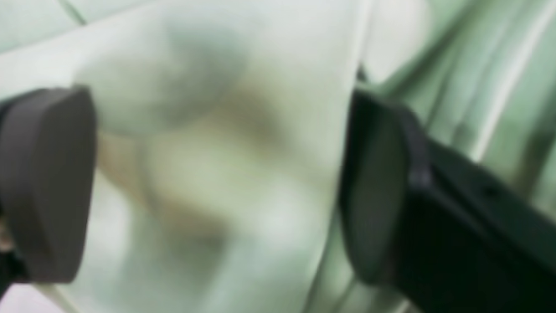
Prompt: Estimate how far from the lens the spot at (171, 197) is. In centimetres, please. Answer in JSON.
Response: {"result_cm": 15.8}

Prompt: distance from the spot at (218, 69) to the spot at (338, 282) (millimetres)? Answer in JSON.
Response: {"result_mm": 75}

